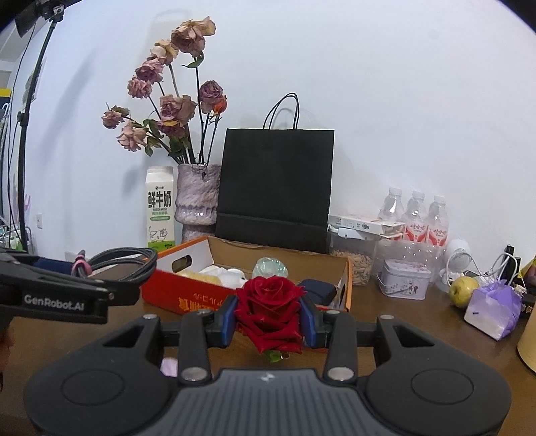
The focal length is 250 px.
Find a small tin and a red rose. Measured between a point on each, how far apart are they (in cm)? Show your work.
Small tin: at (404, 278), depth: about 45.6 cm
Red rose: at (271, 312), depth: about 11.7 cm
Difference across the image: about 28.0 cm
Depth difference = 45.6 - 11.7 = 33.9 cm
Total distance = sqrt(difference across the image^2 + depth difference^2) = sqrt(28.0^2 + 33.9^2) = 44.0 cm
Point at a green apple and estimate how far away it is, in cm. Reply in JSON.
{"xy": [464, 290], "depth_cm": 38.1}
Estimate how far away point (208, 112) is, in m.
0.464
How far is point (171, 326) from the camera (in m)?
0.090
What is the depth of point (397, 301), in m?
0.448
